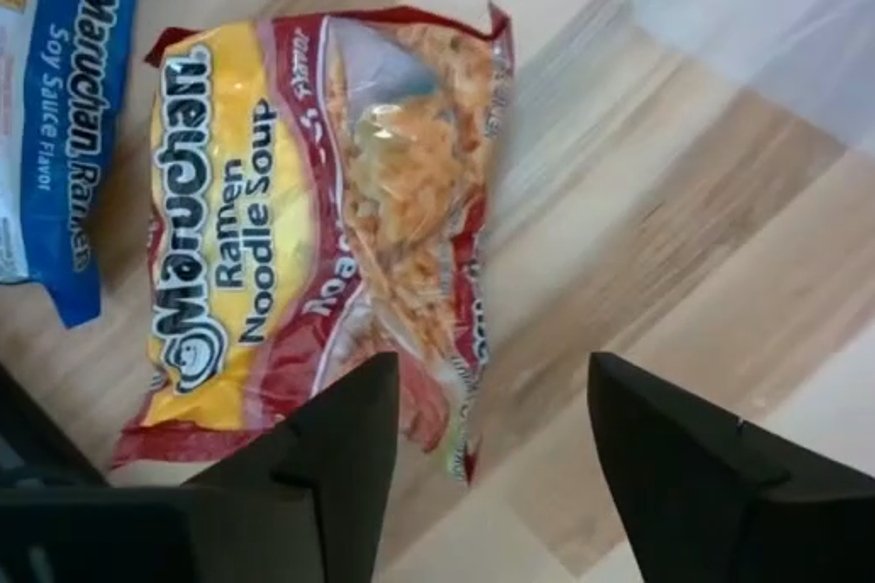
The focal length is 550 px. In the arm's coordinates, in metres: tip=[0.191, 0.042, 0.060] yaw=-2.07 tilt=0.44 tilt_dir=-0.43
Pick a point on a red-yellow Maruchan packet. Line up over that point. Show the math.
Red-yellow Maruchan packet: pixel (319, 227)
Where the gripper would land: (484, 364)
Error right in the image ≈ -0.045 m
Error up in the image ≈ 0.038 m
Image right, in the arm's axes = (cos(yaw), sin(yaw)) = (cos(-2.07), sin(-2.07)) = (-0.479, -0.878)
Image up, in the arm's axes = (-sin(yaw), cos(yaw)) = (0.878, -0.479)
Move = error right · image right + error up · image up = -0.045 · (-0.479, -0.878) + 0.038 · (0.878, -0.479) = (0.055, 0.021) m
Target = tip + move = (0.191, 0.042) + (0.055, 0.021) = (0.246, 0.063) m
Length of the move = √(0.055² + 0.021²) = 0.059 m
Lined up already (within 0.02 m)? 0.059 ≥ 0.02, so no
